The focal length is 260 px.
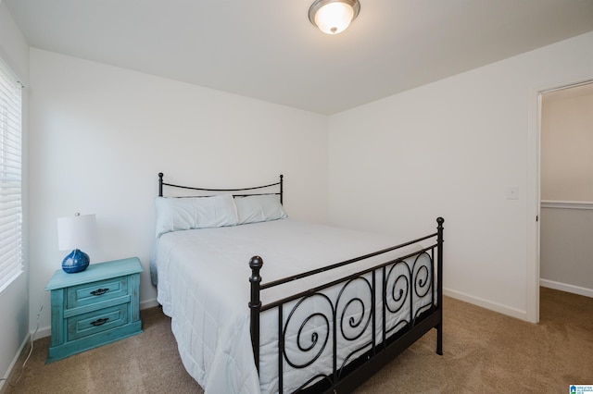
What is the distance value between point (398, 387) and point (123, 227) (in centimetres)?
264

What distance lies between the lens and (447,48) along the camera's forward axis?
218 centimetres

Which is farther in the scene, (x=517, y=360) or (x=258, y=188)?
(x=258, y=188)

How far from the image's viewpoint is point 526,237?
233 cm

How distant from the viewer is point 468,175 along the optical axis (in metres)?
2.69

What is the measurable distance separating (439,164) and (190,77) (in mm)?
2903

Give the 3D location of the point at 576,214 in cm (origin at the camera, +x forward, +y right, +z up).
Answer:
(293, 321, -20)

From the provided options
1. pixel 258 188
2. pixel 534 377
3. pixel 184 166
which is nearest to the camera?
pixel 534 377

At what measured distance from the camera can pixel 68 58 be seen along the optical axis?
2.26 meters

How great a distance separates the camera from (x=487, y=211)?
256 cm

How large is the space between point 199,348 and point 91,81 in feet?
8.36

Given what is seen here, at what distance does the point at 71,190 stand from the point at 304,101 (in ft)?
9.04

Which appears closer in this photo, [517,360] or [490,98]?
[517,360]

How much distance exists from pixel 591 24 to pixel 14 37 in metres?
4.15

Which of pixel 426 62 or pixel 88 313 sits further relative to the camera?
pixel 426 62

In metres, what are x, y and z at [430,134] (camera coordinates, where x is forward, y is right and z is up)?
(2.96, 1.55, 0.72)

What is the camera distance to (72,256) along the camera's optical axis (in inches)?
80.3

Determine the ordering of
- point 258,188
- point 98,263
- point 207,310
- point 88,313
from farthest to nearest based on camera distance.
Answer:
point 258,188 > point 98,263 > point 88,313 > point 207,310

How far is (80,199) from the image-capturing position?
229 centimetres

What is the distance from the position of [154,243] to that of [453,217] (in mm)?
3191

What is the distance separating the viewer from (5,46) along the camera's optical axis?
1626 millimetres

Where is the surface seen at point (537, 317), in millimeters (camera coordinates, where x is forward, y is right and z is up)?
(2271, 2144, -1074)

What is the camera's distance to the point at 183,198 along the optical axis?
2.64 meters
